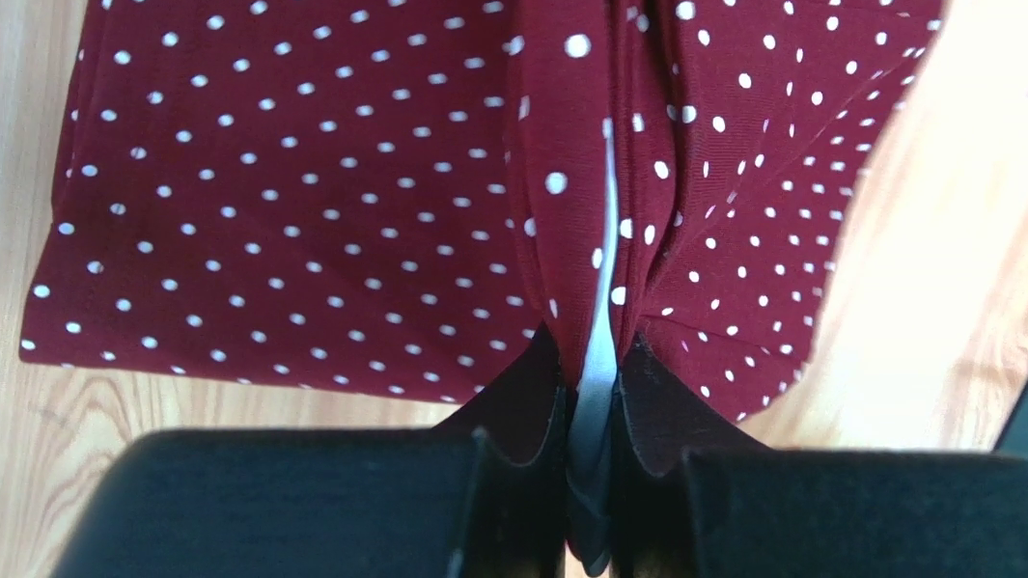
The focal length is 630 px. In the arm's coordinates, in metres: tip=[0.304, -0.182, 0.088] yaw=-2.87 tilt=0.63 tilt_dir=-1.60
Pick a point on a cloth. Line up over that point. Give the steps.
Cloth: pixel (330, 129)
Where the gripper would land: (547, 229)
Offset right in the picture ≈ -0.067 m
Offset up in the picture ≈ 0.037 m
Picture right, in the arm's axes = (cos(yaw), sin(yaw)) = (cos(-2.87), sin(-2.87)) = (-0.963, -0.268)
Picture up, in the arm's axes = (-sin(yaw), cos(yaw)) = (0.268, -0.963)
Move = offset right * picture right + offset up * picture up = -0.067 * (-0.963, -0.268) + 0.037 * (0.268, -0.963) = (0.074, -0.018) m
Target = tip + move = (0.304, -0.182) + (0.074, -0.018) = (0.378, -0.200) m
Distance to move = sqrt(0.074^2 + (-0.018)^2) = 0.076 m
Lined up before the move (within 0.02 m)? 0.076 >= 0.02, so no
